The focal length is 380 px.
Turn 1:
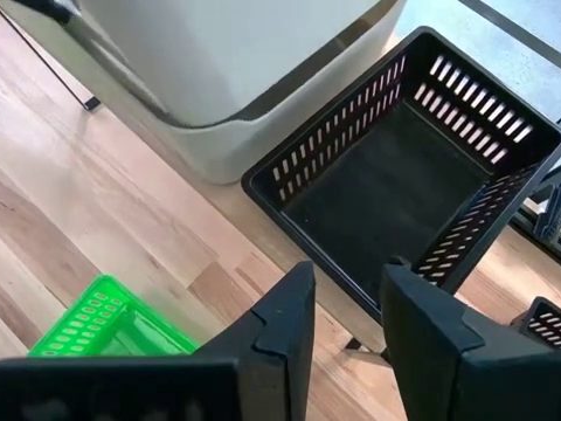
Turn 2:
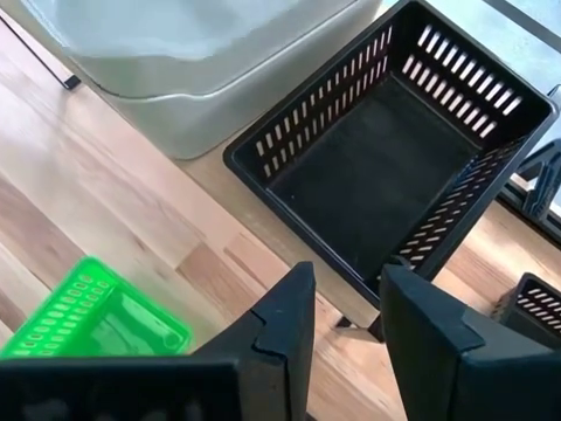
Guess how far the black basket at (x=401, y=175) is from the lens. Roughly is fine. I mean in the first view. 245 millimeters
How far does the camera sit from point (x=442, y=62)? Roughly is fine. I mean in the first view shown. 232 millimeters
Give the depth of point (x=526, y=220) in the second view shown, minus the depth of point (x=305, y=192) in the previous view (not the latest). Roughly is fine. 140 millimeters
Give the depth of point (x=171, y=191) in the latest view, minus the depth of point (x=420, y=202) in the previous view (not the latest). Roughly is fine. 164 millimeters
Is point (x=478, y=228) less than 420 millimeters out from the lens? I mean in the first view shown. Yep
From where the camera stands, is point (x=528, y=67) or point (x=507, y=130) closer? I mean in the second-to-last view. Point (x=507, y=130)
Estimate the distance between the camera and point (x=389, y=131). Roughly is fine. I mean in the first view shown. 257 millimeters
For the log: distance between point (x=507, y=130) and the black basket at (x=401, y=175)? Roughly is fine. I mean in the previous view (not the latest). 71 millimeters
